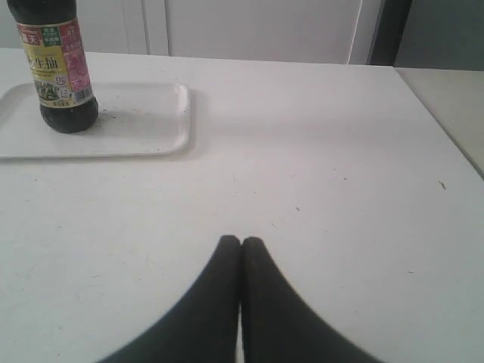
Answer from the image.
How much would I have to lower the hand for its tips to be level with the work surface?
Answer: 0.154 m
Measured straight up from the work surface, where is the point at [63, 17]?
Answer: 0.137 m
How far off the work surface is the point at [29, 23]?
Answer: 0.134 m
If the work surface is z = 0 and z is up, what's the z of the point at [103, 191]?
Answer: 0.000 m
